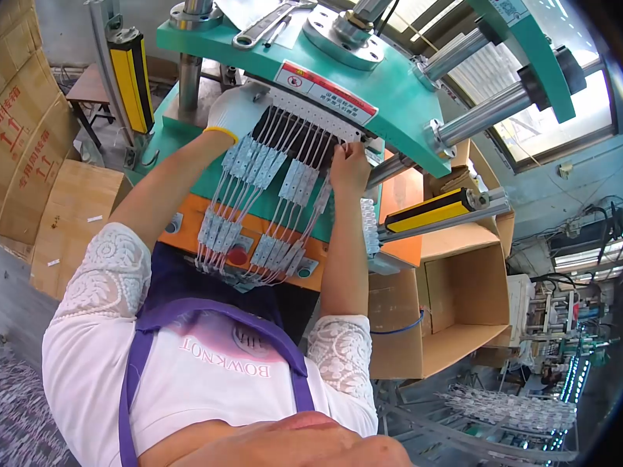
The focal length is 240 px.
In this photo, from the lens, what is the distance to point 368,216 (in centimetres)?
49.7

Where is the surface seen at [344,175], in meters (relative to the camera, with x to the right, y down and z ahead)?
(0.062, -0.105, 0.428)

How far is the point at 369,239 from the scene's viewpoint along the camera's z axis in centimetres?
49.1

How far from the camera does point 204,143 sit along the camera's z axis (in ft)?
1.085

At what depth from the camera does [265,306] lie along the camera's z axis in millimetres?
578

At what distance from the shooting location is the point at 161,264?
1.643 ft

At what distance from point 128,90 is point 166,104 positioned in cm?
24.9

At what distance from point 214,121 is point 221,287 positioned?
0.430 meters

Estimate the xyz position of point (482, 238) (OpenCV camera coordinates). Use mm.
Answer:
(794, 21, 901)

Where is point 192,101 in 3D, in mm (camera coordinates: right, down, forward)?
(-219, -256, 367)

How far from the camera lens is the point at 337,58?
11.87 inches

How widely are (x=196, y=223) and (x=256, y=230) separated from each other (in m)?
0.121

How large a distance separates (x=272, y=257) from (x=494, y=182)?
57.84 inches

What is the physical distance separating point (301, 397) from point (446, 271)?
4.102ft

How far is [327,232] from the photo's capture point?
1.655 feet

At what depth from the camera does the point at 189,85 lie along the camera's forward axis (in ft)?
1.067

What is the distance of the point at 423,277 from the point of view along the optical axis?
117.9cm

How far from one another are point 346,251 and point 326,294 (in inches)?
3.30
